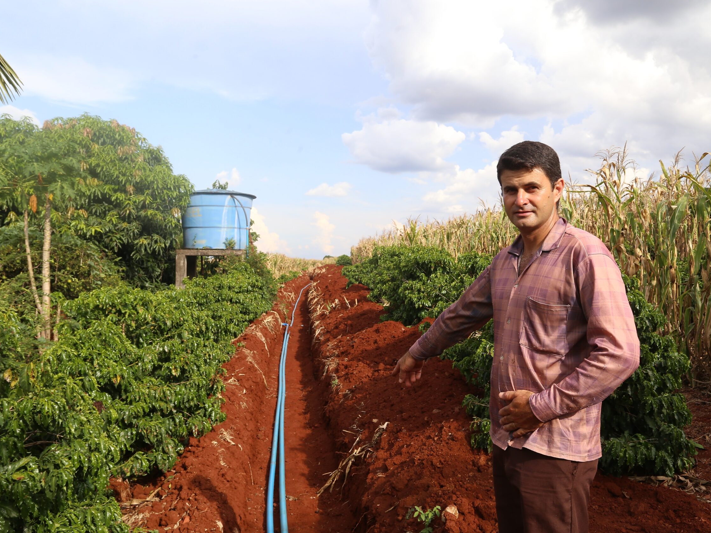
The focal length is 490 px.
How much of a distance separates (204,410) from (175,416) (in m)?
0.55

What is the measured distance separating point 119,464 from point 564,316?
3.68 m

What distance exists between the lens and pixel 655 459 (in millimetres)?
3289

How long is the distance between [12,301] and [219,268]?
731cm

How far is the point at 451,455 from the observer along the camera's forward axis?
3.64 m

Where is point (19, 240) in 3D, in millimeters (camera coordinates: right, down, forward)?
(-6492, -494, 9163)

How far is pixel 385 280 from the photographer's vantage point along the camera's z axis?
10.6m

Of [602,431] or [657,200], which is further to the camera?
[657,200]

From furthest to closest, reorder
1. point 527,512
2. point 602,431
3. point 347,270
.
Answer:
point 347,270
point 602,431
point 527,512

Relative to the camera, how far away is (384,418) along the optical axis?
15.9ft

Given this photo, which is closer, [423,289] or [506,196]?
[506,196]

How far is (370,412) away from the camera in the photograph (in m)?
5.11

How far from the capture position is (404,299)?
27.9 ft

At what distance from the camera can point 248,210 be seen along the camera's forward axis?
15692 millimetres

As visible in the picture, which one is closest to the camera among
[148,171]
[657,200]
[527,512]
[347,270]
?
[527,512]

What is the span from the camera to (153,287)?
1313 centimetres

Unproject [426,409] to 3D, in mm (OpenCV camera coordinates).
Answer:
(671, 1354, 4611)

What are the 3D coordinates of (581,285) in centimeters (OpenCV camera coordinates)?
(72, 6, 157)

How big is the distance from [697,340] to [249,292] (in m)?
8.23

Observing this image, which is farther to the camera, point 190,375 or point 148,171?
point 148,171

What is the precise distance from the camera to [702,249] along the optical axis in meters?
4.49

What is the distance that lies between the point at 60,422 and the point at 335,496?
9.18 feet

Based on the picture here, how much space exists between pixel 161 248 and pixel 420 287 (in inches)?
348
